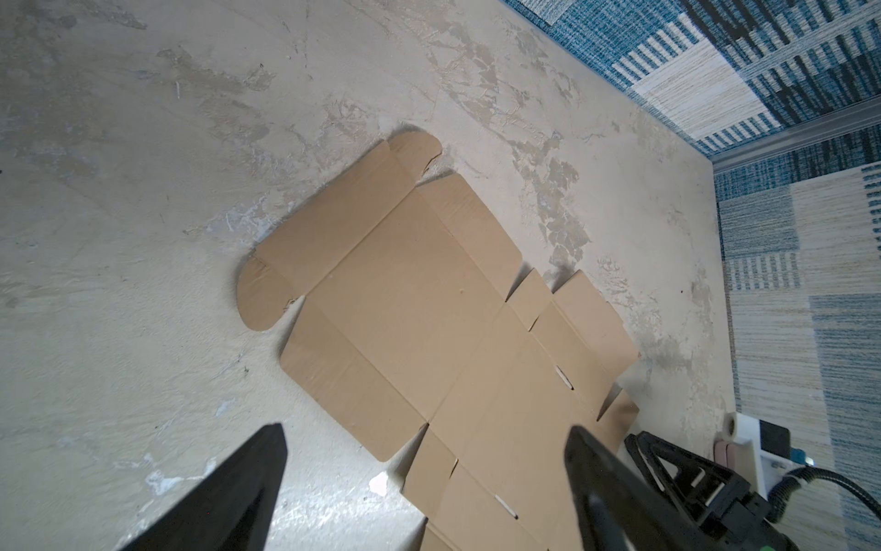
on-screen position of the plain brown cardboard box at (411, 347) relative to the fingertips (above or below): above
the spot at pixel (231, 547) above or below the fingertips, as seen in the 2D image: below
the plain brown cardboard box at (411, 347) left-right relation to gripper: left
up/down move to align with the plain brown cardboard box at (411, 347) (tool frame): 10 centimeters down
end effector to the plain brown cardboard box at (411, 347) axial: 15 centimeters
